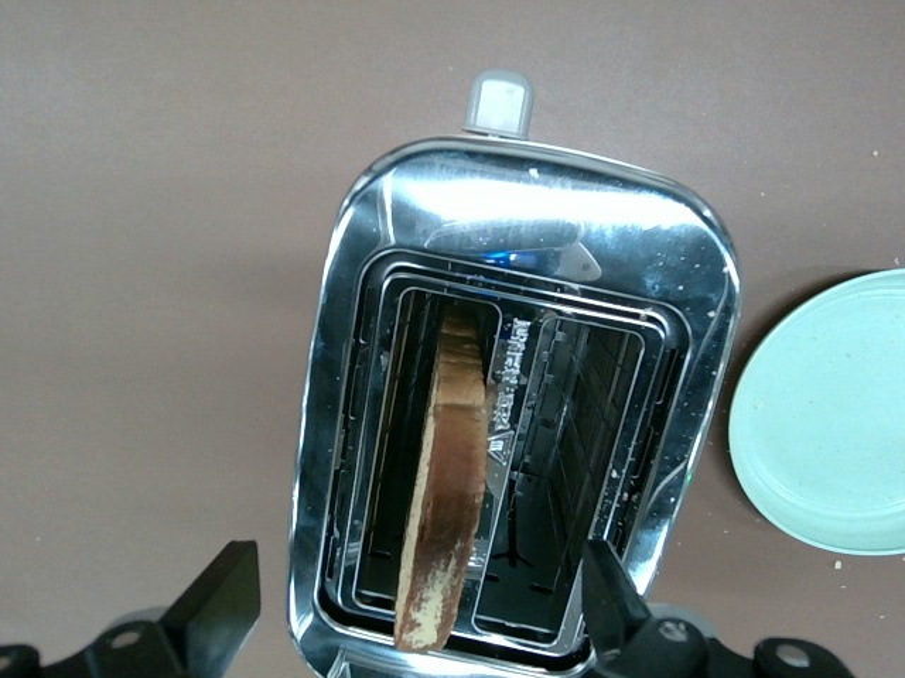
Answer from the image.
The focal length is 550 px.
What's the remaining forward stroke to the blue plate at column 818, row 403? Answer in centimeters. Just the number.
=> 21.0
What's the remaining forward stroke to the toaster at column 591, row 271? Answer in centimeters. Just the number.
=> 3.1
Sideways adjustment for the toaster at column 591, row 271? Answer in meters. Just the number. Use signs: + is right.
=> +0.056
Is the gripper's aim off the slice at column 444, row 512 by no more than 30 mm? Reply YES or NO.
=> YES.
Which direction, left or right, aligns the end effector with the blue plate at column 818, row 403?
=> right
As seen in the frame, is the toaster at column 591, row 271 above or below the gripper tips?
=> Above.
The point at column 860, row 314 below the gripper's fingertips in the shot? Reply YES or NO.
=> NO.
